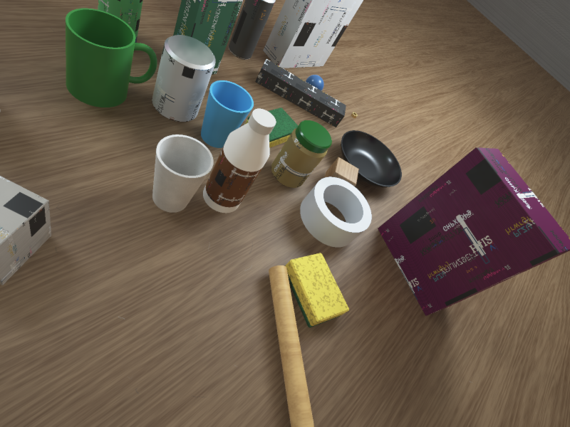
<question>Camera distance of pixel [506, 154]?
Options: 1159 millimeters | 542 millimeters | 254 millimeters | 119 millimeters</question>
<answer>1159 millimeters</answer>
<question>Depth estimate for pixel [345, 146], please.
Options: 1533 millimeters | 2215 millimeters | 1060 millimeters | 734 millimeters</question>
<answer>734 millimeters</answer>
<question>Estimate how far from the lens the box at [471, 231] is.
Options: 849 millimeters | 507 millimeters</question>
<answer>507 millimeters</answer>
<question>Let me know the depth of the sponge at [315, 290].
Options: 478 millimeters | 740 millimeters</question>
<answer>478 millimeters</answer>
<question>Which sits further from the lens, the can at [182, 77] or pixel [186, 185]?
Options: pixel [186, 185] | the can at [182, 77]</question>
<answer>the can at [182, 77]</answer>
